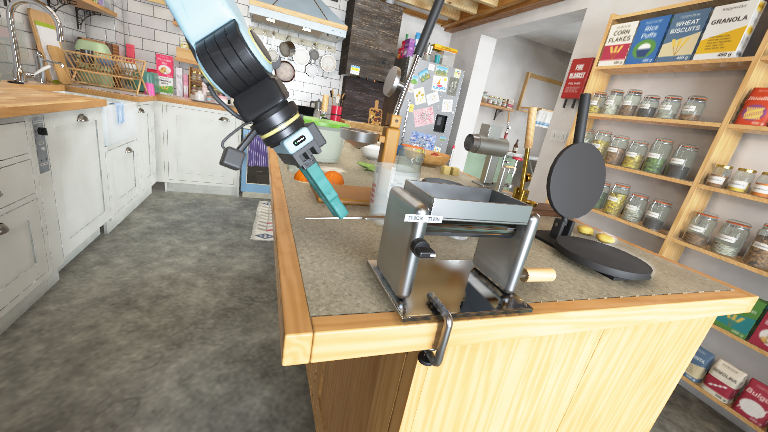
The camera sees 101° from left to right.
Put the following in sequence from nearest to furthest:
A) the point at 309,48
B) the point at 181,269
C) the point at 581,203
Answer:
the point at 581,203 → the point at 181,269 → the point at 309,48

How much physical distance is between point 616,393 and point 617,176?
6.333 feet

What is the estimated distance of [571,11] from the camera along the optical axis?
2565 millimetres

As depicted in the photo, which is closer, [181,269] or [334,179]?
[334,179]

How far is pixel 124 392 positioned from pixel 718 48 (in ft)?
9.990

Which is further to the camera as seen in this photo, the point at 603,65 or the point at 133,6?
the point at 133,6

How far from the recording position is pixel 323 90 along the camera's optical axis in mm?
3925

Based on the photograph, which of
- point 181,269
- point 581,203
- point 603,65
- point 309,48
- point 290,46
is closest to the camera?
point 581,203

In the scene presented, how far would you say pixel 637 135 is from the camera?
206.8 centimetres

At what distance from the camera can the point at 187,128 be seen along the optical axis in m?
3.100

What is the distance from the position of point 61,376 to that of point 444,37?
464.5 centimetres

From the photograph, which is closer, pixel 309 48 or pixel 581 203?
pixel 581 203

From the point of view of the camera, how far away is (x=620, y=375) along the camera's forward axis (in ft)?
2.230

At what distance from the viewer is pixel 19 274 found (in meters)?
1.384

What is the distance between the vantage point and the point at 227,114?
3163 mm

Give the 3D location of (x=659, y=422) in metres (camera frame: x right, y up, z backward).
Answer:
(1.299, -0.973, -1.512)

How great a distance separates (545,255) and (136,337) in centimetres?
170.2

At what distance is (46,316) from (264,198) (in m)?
2.199

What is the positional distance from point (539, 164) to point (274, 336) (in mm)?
2464

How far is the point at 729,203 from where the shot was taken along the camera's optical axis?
5.409ft

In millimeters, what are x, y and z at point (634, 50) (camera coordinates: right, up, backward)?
(1530, 1011, -1958)

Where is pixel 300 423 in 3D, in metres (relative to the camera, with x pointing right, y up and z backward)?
(-0.312, -0.774, -1.197)

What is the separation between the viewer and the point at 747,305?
69.7 cm
